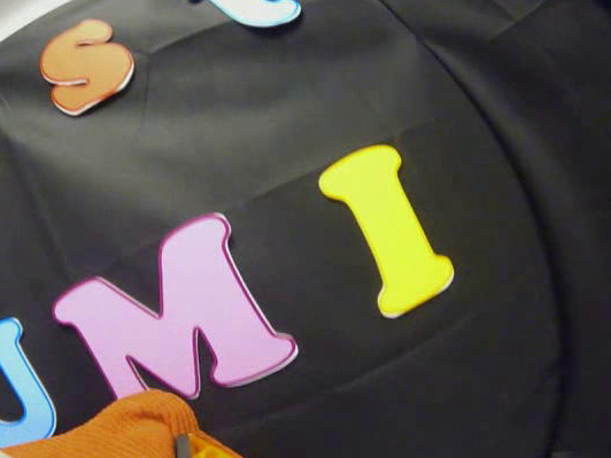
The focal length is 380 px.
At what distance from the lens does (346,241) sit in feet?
1.915

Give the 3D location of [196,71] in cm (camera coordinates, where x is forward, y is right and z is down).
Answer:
(61.7, -17.4, -34.0)

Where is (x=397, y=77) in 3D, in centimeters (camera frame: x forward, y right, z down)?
(67.8, 21.7, -34.0)

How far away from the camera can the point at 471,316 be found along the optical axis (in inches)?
23.50

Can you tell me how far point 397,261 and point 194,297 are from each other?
0.332 meters

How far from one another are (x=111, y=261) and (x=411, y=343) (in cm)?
51.9

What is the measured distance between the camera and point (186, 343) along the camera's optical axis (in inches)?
20.31

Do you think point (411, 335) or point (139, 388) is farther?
point (411, 335)

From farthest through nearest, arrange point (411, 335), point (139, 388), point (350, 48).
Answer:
point (350, 48), point (411, 335), point (139, 388)

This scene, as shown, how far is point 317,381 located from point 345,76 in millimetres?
607

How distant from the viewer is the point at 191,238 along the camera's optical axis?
21.50 inches

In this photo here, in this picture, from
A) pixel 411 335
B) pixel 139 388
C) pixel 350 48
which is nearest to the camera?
pixel 139 388

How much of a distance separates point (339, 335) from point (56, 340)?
47.3cm

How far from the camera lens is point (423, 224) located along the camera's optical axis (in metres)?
0.612

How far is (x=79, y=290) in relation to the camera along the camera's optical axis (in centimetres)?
50.4

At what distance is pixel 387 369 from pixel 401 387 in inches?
1.94

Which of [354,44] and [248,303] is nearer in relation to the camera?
[248,303]

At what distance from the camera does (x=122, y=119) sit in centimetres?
57.9

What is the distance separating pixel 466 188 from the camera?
64.2 cm

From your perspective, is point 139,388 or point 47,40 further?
point 47,40

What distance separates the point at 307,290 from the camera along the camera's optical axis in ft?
1.832

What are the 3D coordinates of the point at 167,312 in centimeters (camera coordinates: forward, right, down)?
(51.8, -20.7, 14.6)

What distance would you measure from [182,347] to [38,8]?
5.317ft
